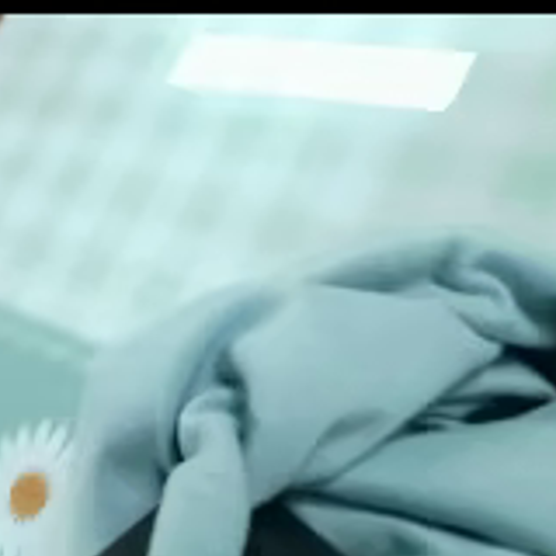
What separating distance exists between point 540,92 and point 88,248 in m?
0.357

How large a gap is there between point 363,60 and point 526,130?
15.3 cm

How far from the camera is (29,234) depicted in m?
0.695

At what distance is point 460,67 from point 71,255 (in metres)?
0.334

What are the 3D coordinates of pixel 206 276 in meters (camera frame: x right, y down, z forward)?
(-0.053, -0.001, 0.593)

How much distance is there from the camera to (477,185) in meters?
0.549

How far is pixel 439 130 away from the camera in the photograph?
586 millimetres

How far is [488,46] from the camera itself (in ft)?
1.963

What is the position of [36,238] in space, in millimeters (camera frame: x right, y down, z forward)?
(-211, -36, 690)

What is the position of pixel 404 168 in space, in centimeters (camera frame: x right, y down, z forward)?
(8.8, -7.6, 58.1)

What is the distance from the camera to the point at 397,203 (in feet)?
1.861

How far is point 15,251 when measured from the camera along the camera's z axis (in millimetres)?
692

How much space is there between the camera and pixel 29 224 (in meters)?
0.702

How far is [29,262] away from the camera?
2.226ft

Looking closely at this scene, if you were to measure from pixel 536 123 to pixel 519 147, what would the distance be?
1.9cm

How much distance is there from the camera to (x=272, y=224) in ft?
1.969
